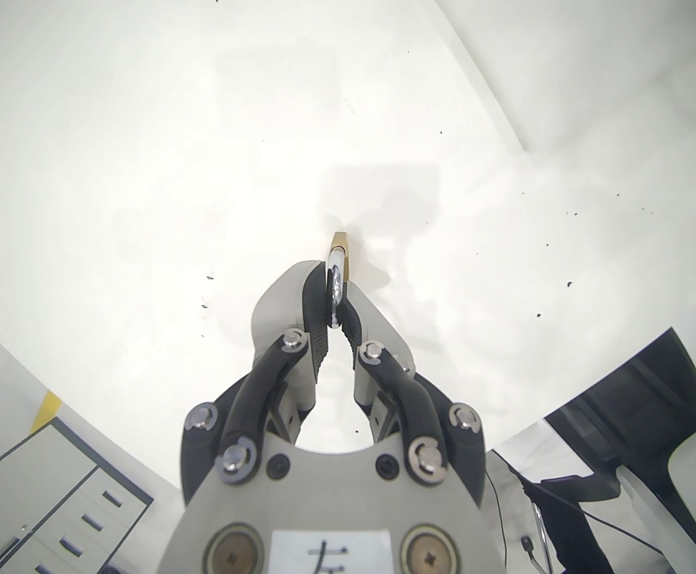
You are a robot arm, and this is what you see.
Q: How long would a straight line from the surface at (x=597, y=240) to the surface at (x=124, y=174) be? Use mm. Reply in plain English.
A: As the crow flies, the surface at (x=597, y=240) to the surface at (x=124, y=174) is 300 millimeters.
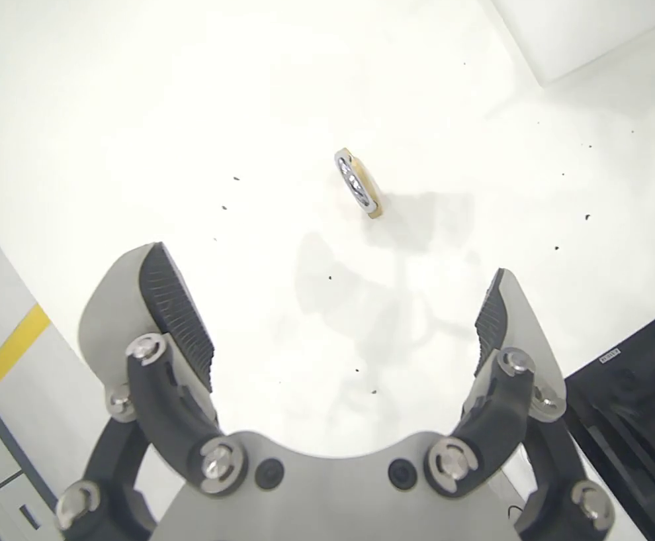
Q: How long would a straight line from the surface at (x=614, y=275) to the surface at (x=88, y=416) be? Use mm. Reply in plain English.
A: As the crow flies, the surface at (x=614, y=275) to the surface at (x=88, y=416) is 1711 millimeters.
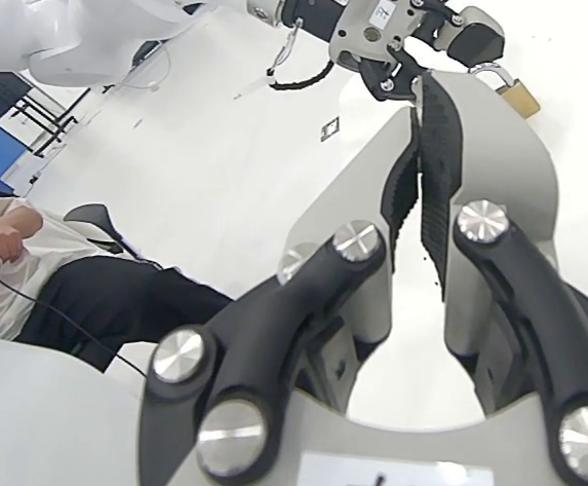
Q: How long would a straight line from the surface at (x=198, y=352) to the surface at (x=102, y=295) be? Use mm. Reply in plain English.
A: As the crow flies, the surface at (x=198, y=352) to the surface at (x=102, y=295) is 1275 millimeters.
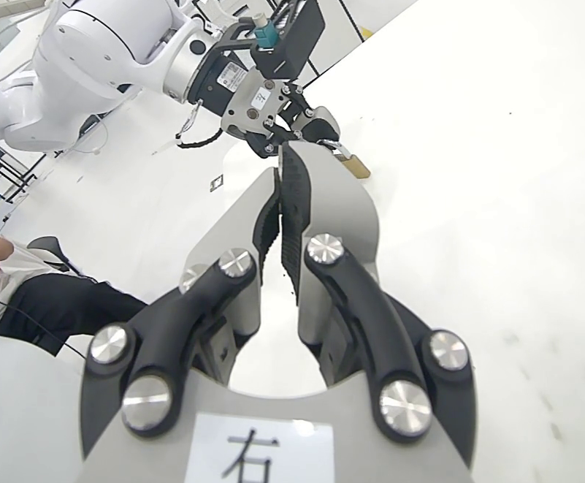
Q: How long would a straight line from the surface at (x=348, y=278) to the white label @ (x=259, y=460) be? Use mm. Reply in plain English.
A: As the crow flies, the surface at (x=348, y=278) to the white label @ (x=259, y=460) is 39 millimeters.
